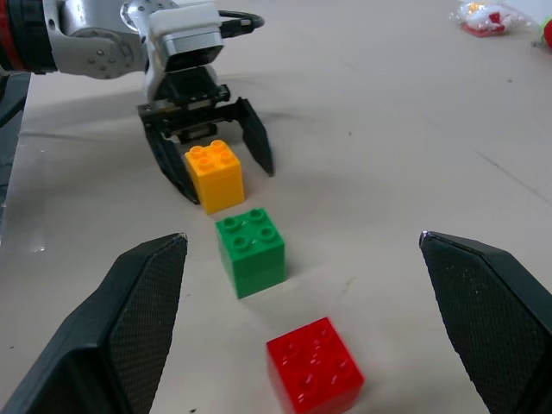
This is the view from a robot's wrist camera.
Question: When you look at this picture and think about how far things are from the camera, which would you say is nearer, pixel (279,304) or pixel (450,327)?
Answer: pixel (450,327)

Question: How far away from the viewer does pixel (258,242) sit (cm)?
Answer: 19.5

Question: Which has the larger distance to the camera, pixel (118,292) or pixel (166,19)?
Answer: pixel (166,19)

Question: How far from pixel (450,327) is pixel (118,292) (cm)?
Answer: 8.0

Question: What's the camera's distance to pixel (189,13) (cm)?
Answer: 22.1

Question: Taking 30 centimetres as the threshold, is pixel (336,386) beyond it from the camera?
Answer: No

